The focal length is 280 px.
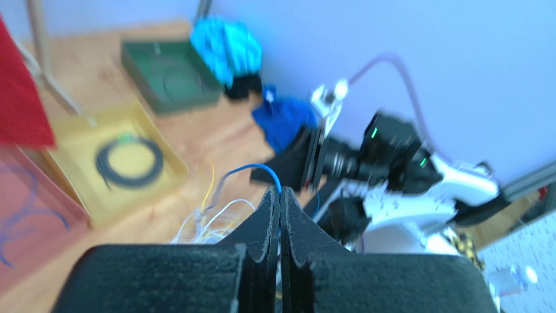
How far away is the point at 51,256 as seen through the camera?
1.358ft

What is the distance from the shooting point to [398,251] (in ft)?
2.53

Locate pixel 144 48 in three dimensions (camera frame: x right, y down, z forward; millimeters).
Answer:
(-350, -283, 715)

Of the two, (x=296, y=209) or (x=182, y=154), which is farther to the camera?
(x=182, y=154)

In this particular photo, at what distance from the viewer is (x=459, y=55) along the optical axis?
2.007ft

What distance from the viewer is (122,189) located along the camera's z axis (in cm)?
53.1

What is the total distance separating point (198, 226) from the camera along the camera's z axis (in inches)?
22.01

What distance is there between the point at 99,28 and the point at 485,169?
96.4cm

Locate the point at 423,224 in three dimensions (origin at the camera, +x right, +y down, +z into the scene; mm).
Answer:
(440, 202, 872)

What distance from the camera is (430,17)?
61.2 cm

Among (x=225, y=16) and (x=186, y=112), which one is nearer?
(x=186, y=112)

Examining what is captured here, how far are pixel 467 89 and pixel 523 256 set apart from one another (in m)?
1.97

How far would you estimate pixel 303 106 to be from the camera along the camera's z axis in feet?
2.75

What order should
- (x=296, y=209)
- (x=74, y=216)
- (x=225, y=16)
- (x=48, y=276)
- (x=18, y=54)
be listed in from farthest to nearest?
(x=225, y=16)
(x=74, y=216)
(x=48, y=276)
(x=18, y=54)
(x=296, y=209)

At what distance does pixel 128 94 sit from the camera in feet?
2.17

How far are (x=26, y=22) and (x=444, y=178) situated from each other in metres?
0.89

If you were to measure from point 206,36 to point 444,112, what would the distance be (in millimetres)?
668
